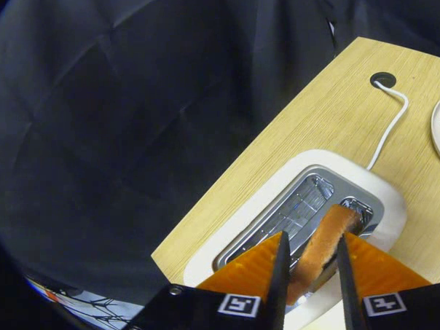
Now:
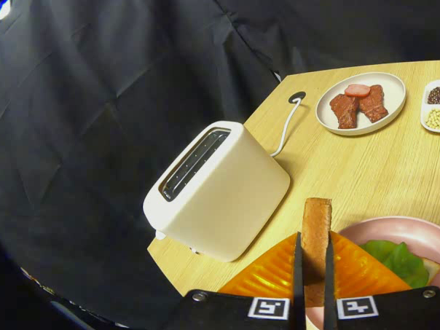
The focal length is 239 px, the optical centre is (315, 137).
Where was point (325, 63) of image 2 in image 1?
[398, 32]
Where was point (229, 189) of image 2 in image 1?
hidden
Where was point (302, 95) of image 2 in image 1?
[389, 79]
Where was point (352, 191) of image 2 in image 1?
out of view
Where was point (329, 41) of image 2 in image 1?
[423, 12]
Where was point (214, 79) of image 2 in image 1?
[252, 16]
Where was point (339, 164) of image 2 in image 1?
out of view
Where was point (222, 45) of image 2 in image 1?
out of view
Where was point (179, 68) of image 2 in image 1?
out of view
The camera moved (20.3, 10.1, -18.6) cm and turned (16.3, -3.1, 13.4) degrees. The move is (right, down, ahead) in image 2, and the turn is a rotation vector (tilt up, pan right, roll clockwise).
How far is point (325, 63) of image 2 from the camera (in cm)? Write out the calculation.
Same point in image 1: (398, 32)
Lens distortion: too large to triangulate
Depth by eye ≈ 95.1 cm
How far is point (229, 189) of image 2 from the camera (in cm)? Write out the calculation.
Same point in image 1: hidden, so can't triangulate
Depth by eye ≈ 31.0 cm
